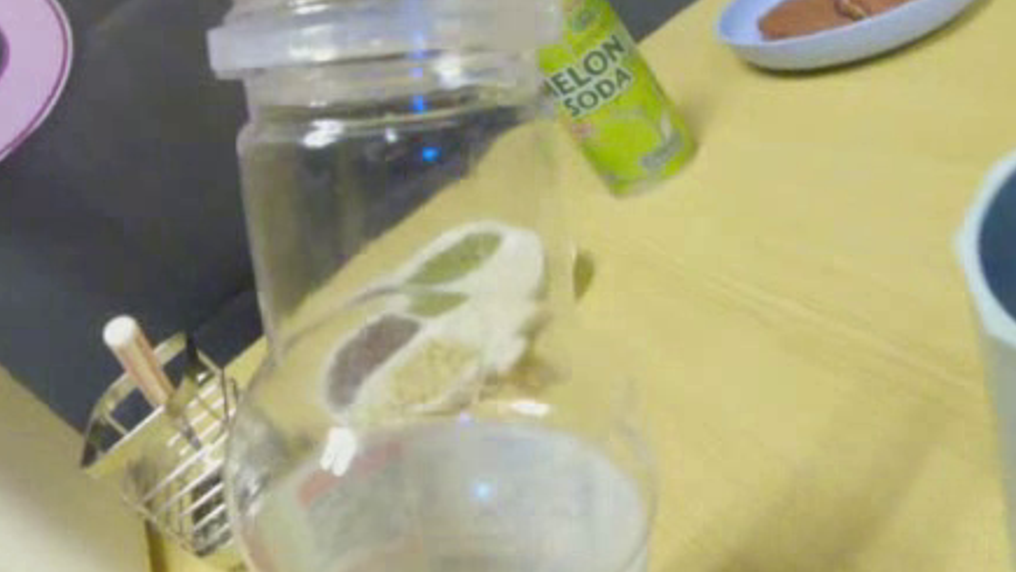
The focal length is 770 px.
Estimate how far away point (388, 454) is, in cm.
8.9
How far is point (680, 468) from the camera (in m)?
0.26
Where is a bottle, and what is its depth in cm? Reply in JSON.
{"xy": [393, 19], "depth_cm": 7.8}
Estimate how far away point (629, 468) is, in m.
0.10
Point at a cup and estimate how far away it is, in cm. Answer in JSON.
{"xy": [444, 479], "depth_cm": 8.9}
